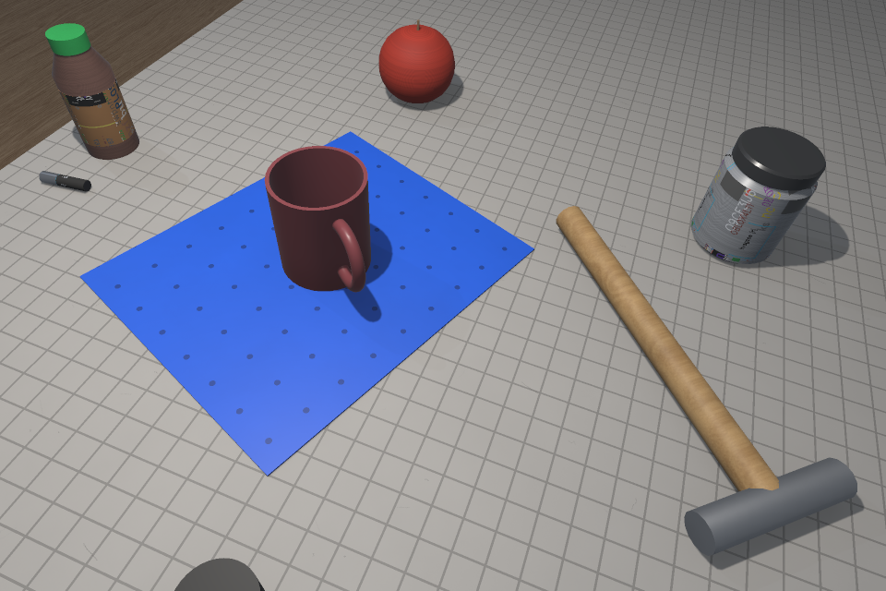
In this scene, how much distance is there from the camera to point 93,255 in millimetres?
489

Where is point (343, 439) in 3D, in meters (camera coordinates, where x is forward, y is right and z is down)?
(0.398, -0.066, 0.096)

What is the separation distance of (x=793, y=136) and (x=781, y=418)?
0.231 m

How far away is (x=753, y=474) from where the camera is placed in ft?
1.230

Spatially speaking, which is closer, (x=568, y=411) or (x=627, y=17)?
(x=568, y=411)

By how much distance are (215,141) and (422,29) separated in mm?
240

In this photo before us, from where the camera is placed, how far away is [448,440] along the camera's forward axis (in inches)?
15.86

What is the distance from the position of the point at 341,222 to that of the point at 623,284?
225 millimetres

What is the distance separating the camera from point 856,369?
46.3 centimetres

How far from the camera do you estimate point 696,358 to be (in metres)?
0.460

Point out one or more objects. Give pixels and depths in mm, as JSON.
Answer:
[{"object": "bottle", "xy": [90, 93], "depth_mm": 517}, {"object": "battery", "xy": [65, 181], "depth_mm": 531}]

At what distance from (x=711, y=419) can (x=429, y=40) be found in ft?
1.465

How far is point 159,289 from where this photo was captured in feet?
1.536

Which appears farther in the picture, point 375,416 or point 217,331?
point 217,331

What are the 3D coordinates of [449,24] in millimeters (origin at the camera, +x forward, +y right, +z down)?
(788, 9, -359)

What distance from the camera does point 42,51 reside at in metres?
1.889

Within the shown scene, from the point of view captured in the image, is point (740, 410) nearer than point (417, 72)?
Yes

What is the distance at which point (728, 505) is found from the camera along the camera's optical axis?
360 millimetres
